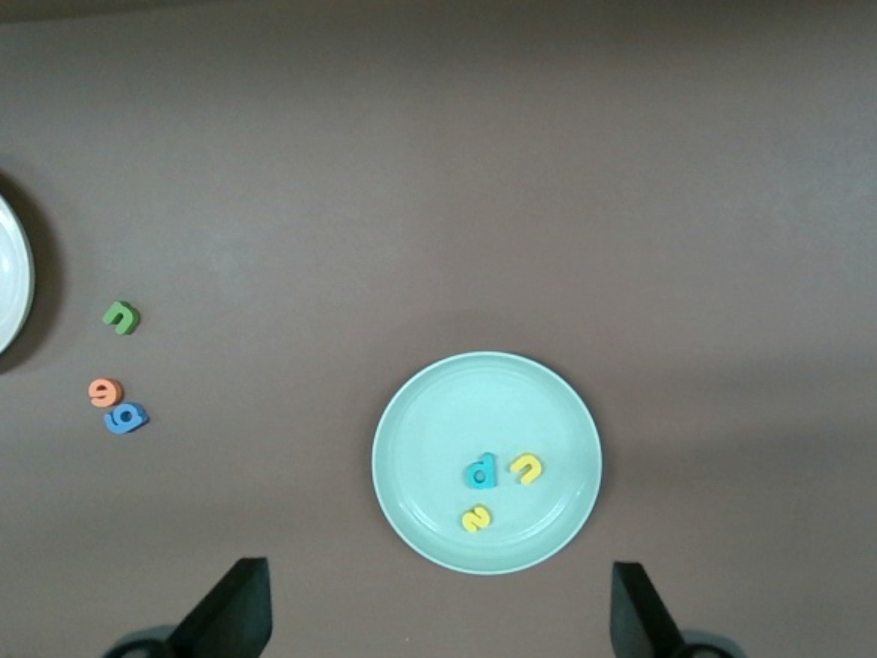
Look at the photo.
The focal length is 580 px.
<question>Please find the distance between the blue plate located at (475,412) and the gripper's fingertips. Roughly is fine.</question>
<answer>0.35 metres.</answer>
